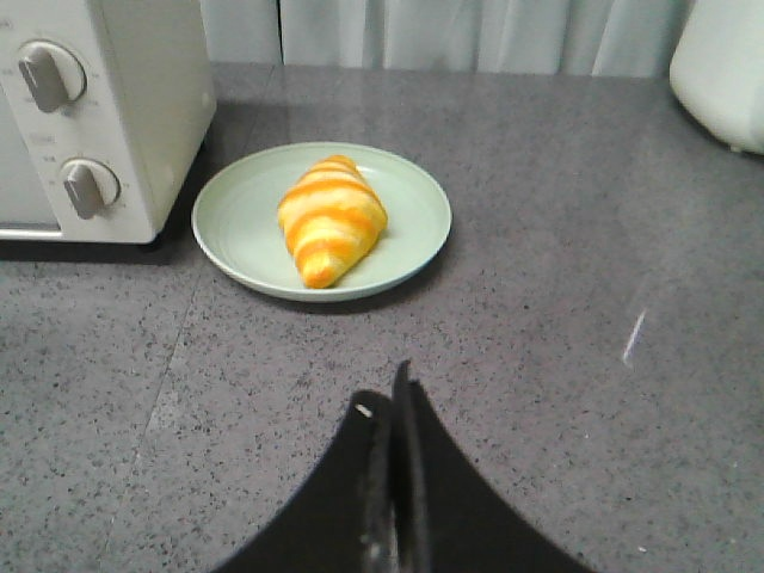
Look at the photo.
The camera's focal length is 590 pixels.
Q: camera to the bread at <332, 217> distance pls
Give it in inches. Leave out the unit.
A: 16.4
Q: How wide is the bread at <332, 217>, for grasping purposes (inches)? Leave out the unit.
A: 3.1
